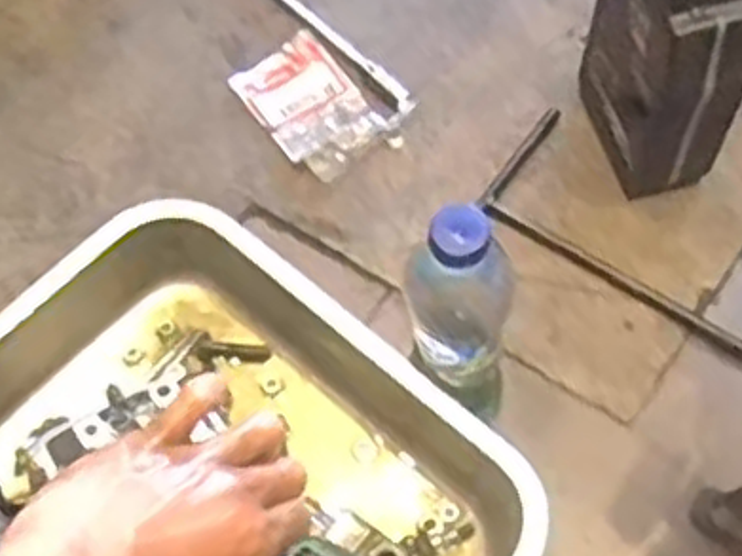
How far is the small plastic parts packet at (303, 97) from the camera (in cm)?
89.8
